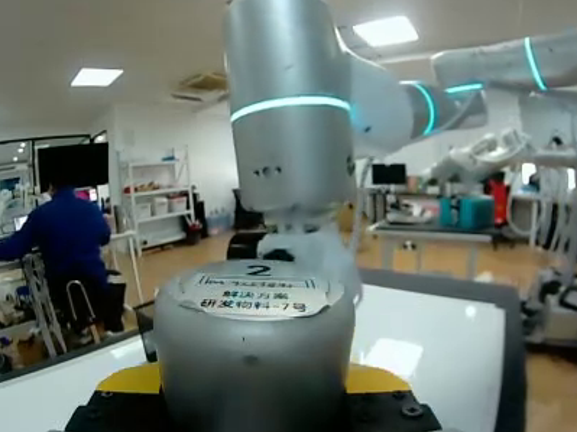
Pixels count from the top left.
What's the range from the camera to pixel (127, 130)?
4.51 m
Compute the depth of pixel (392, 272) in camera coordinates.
0.83 m
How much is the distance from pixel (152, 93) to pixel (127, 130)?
0.82 m
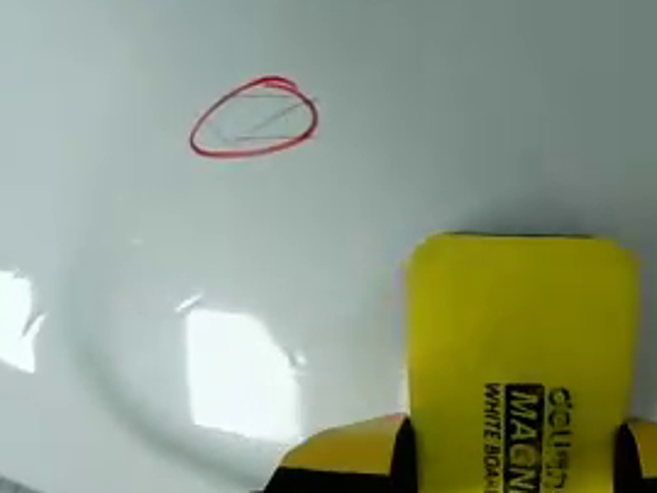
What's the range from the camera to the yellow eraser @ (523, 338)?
0.10 m
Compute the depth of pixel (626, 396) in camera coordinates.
0.09 m
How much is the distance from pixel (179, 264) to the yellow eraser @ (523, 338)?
0.11 m
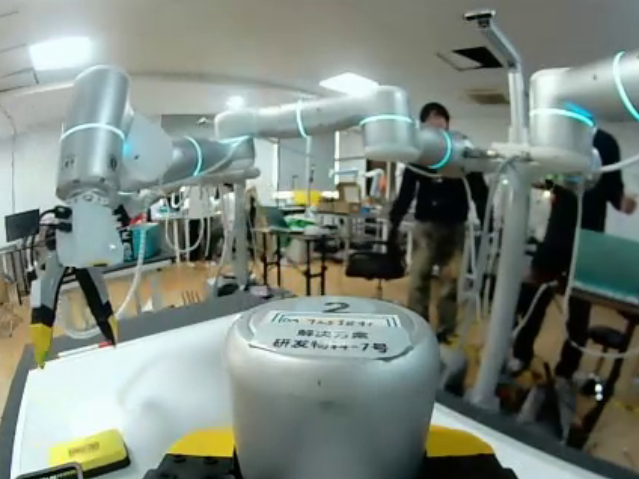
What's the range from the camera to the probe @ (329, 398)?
0.06 m
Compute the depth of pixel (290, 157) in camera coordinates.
5.22 m
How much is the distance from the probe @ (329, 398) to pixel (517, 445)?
0.40 m
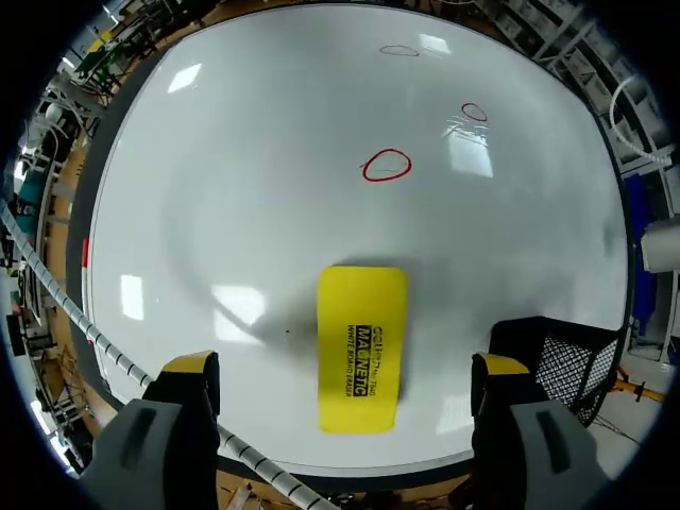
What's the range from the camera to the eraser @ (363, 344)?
0.12 m
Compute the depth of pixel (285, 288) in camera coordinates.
0.14 m
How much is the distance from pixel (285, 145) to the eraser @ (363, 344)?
0.15 m
